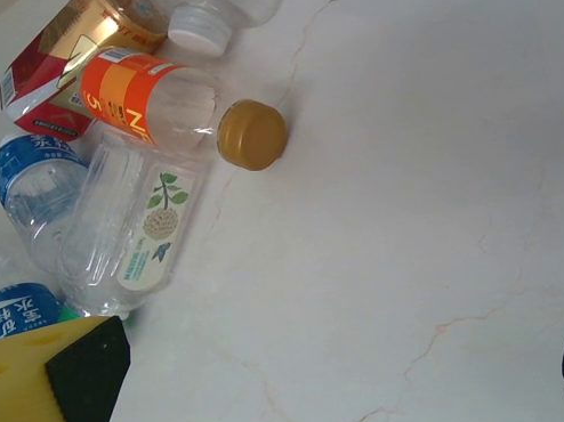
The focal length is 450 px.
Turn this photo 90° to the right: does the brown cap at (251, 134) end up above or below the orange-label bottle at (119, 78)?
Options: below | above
below
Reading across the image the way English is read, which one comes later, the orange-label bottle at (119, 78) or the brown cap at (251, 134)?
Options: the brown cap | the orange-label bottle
the brown cap
